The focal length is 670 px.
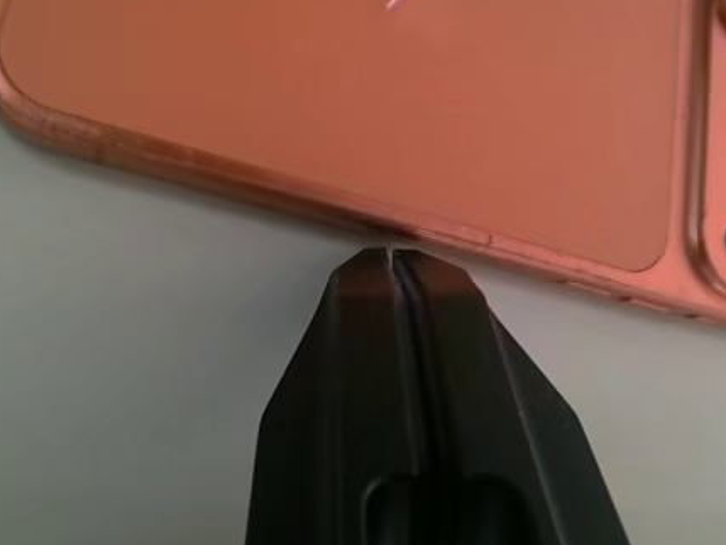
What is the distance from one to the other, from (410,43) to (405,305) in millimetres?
45

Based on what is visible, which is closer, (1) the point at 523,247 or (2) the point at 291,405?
(2) the point at 291,405

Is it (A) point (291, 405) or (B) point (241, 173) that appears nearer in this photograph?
(A) point (291, 405)

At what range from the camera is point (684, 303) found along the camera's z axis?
12.1 centimetres

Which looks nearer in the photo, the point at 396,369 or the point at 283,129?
the point at 396,369

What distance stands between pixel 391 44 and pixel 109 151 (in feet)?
0.143

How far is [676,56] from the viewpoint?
126 millimetres

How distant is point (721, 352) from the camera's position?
0.136 m

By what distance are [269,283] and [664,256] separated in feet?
0.231

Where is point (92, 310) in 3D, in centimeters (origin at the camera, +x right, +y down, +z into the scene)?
(-3.6, 0.5, 8.8)

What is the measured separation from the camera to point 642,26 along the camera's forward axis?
123 millimetres

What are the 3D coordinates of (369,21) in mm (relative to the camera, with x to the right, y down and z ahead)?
(1, -37, 96)

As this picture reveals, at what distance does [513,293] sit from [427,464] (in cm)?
5.4

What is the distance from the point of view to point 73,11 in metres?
0.079

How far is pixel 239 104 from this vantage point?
8.7 cm

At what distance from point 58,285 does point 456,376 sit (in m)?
0.054

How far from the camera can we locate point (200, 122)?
85mm

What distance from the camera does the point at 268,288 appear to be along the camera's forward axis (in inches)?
3.77

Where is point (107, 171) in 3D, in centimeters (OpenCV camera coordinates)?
(-3.4, -1.3, 8.7)

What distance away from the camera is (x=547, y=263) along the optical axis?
0.354 ft

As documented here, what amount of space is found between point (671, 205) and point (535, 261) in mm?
33
